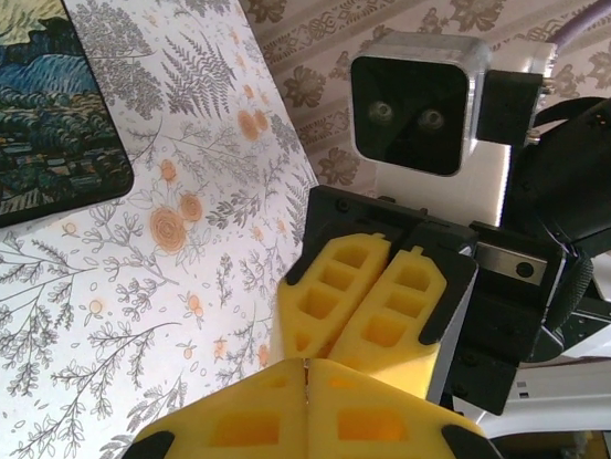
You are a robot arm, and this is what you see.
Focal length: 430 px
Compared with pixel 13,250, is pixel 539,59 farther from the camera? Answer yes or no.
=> No.
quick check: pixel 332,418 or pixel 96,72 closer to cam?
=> Pixel 332,418.
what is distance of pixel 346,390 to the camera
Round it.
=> 8 centimetres.
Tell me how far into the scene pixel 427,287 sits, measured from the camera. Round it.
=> 13 centimetres.
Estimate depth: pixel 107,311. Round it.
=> 29 centimetres.
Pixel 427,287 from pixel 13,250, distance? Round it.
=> 24 centimetres.
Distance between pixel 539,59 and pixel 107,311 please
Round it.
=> 28 centimetres.
